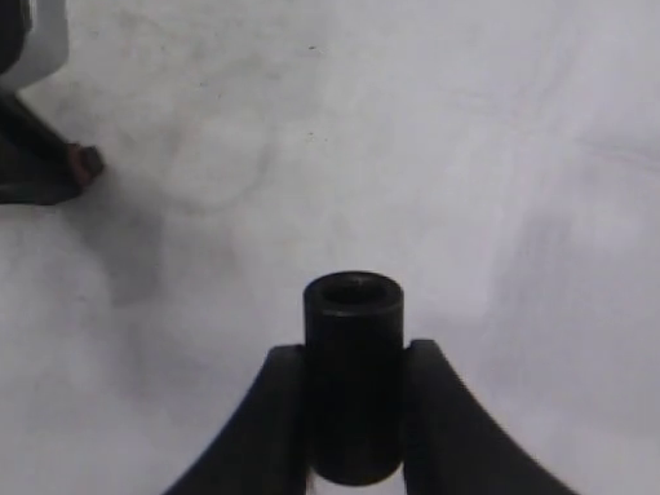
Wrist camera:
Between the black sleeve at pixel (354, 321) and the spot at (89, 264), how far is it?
Close to 20.1cm.
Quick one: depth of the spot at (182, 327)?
Roughly 27.1cm.
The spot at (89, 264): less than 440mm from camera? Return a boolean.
true
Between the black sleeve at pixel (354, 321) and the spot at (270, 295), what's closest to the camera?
The closer one is the black sleeve at pixel (354, 321).
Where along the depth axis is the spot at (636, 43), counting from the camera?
Maybe 28.1cm.
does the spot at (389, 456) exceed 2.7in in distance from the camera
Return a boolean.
true
